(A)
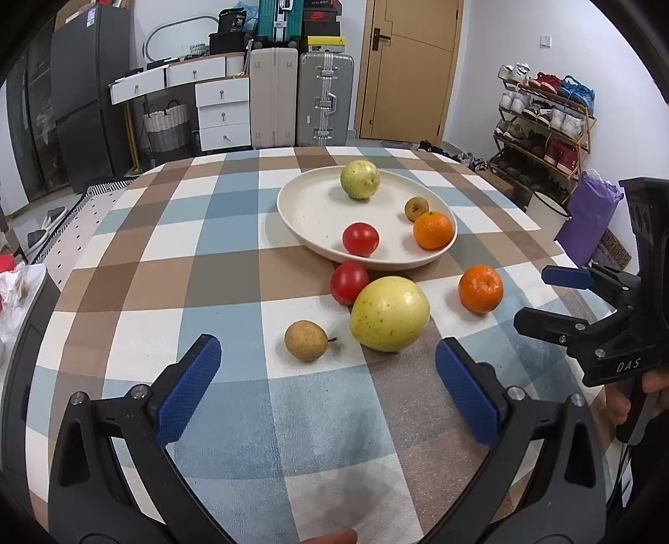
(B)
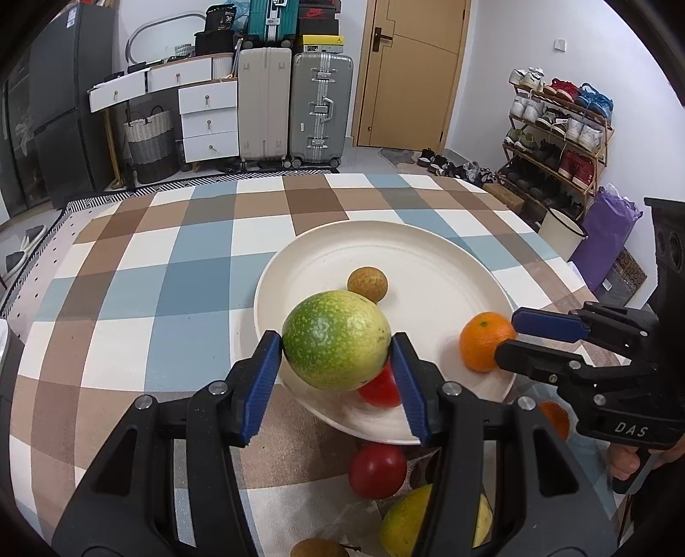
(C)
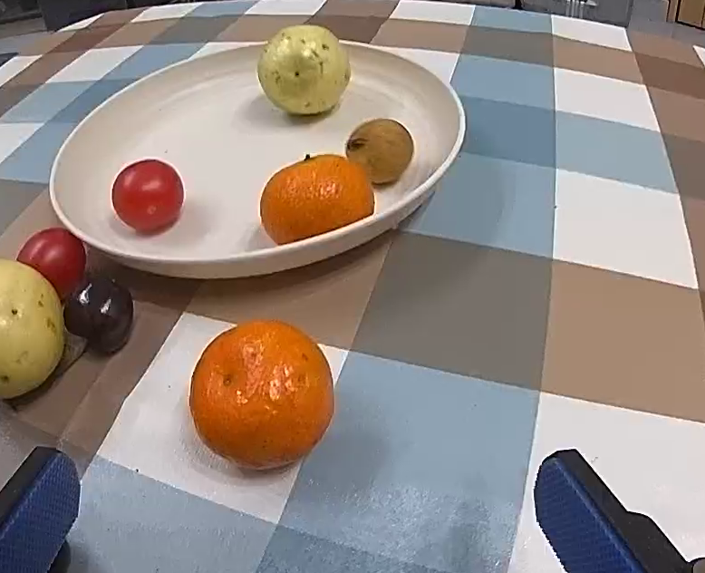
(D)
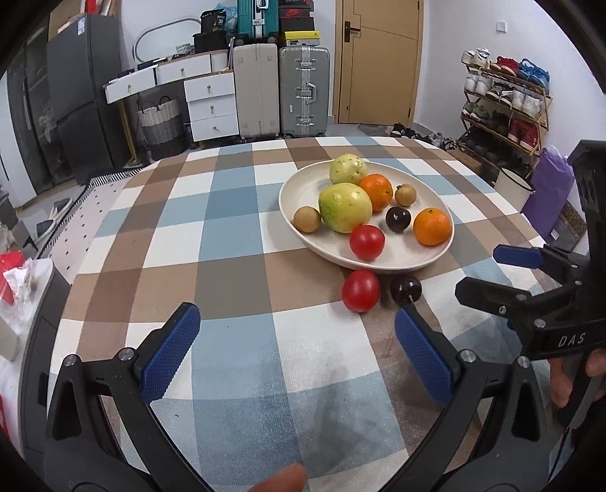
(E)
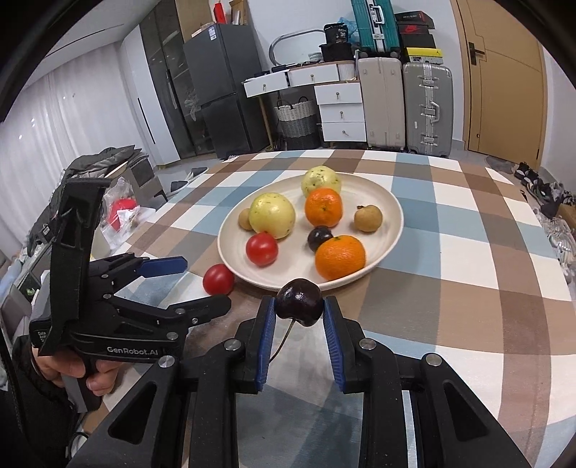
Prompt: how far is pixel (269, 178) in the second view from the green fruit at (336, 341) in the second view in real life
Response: 383 mm

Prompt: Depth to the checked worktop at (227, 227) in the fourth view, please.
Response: 290 mm

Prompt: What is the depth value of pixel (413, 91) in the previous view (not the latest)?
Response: 2356 mm

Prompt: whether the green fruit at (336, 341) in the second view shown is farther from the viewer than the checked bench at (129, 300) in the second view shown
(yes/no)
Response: no

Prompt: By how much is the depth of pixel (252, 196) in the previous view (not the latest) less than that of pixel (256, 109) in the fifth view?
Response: 1653 mm

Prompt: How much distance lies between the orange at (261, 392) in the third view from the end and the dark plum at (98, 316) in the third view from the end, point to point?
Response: 87 mm

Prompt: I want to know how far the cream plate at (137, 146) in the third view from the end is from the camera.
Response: 308 mm

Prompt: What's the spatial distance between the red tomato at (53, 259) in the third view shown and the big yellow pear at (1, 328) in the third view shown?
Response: 57 mm

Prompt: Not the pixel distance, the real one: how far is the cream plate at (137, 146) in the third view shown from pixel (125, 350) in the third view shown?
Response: 153 mm

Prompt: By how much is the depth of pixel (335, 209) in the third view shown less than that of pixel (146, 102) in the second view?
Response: 1220 mm

